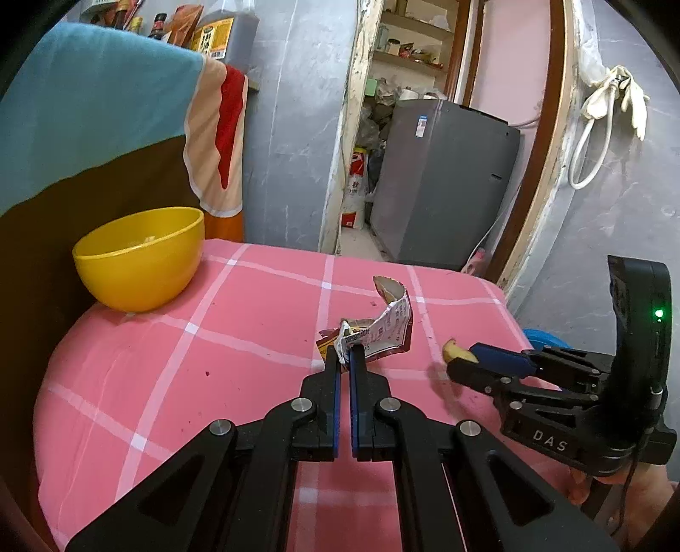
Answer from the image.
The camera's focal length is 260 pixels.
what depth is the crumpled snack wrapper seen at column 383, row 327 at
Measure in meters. 0.122 metres
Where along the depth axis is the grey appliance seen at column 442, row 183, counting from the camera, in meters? 0.967 metres
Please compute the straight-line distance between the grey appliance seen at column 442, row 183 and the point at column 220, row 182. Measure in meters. 0.887 metres
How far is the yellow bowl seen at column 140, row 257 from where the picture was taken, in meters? 0.139 metres
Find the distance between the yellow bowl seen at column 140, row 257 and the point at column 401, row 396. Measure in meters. 0.210 metres
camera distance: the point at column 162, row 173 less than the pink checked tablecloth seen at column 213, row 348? No
